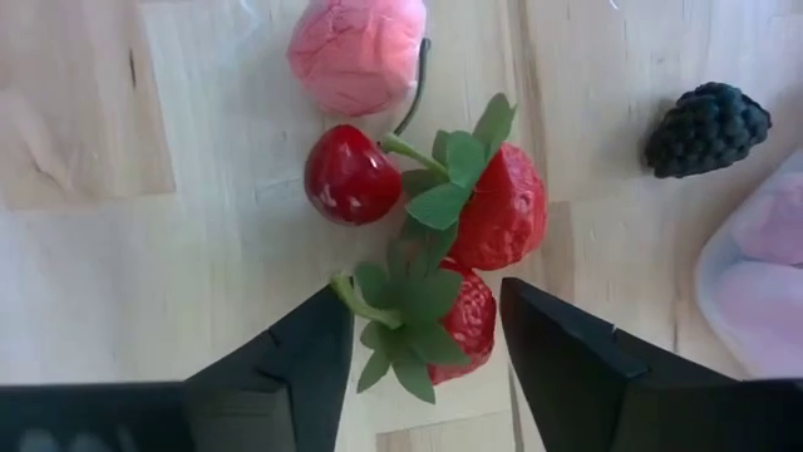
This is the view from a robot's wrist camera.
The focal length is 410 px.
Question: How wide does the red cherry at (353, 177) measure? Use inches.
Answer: 0.9

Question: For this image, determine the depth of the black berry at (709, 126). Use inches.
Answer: 4.2

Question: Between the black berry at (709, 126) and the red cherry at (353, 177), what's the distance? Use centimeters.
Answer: 9.4

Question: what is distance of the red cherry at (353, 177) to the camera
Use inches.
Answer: 3.8

